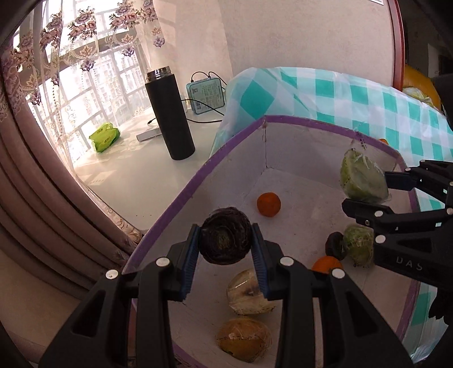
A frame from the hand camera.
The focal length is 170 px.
The orange near 268,202 has a width of 38 mm.
The dark round fruit near 225,237 sits 110 mm from the camera.
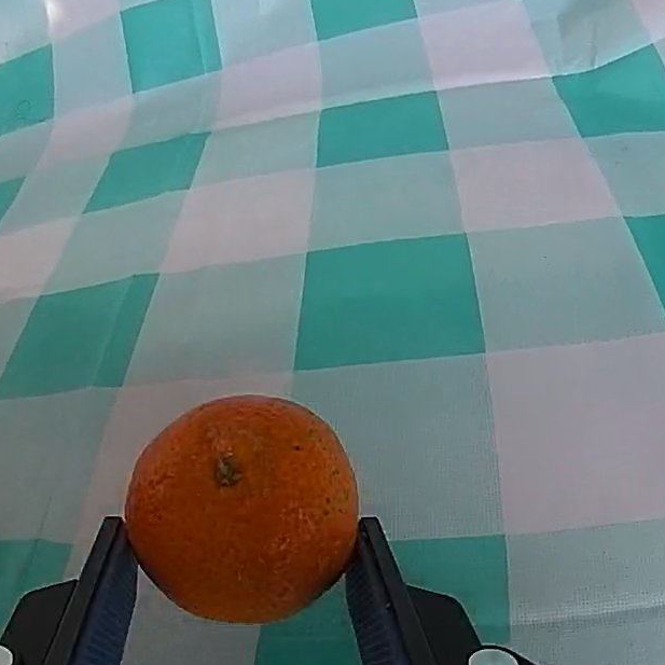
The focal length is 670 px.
The orange sits 103 mm from the camera.
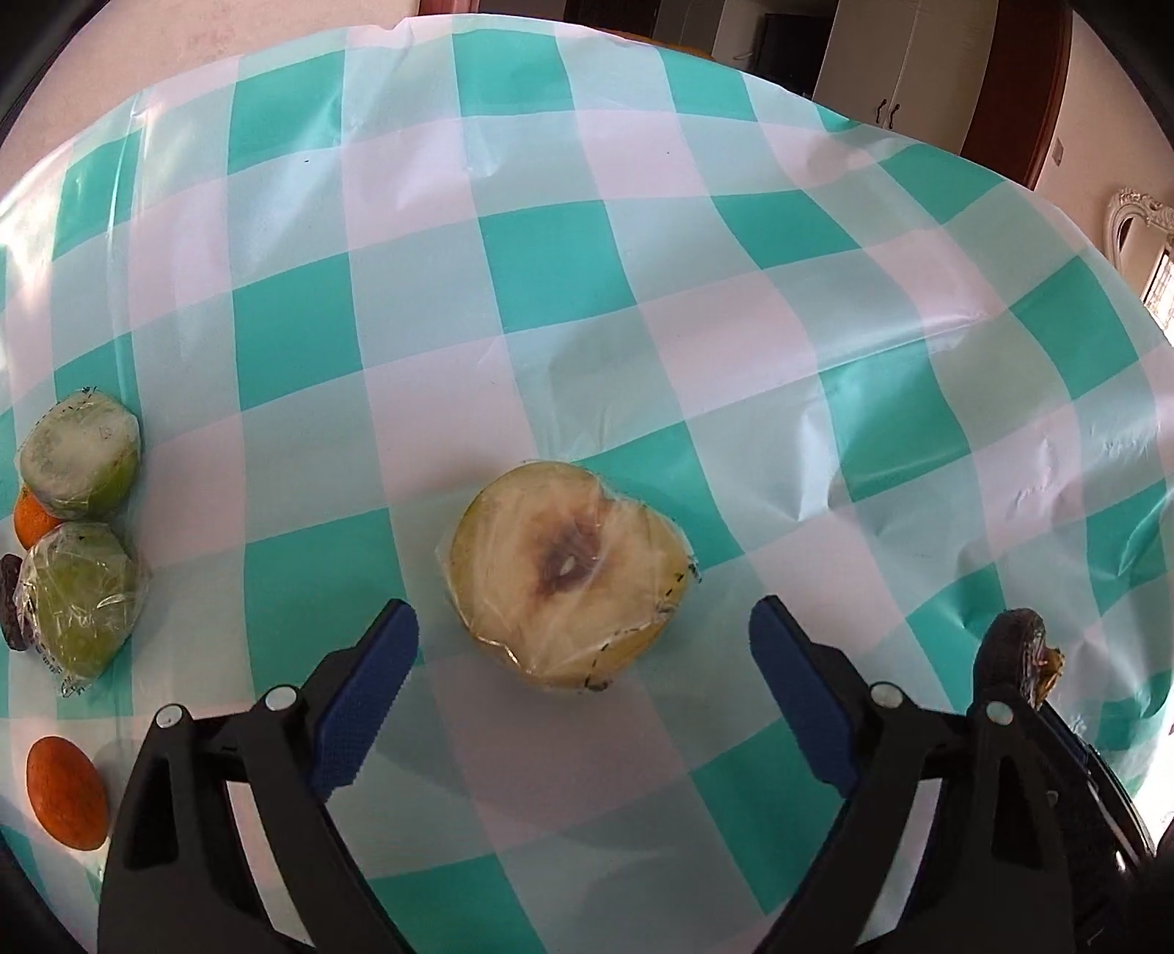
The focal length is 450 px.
The plastic-wrapped half fruit near 569,577 sits 110 mm from the camera.
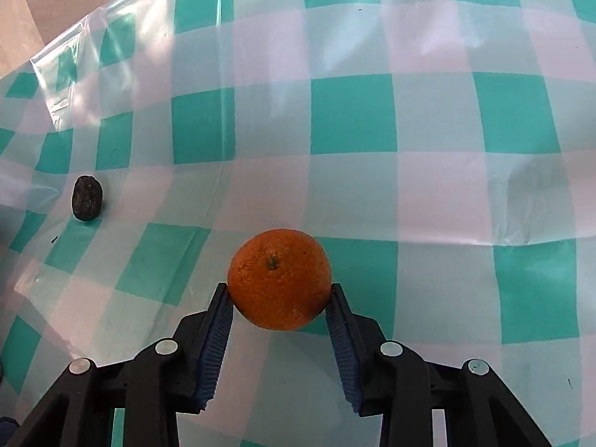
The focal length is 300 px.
The dark wrinkled fruit sits 216 mm from the camera.
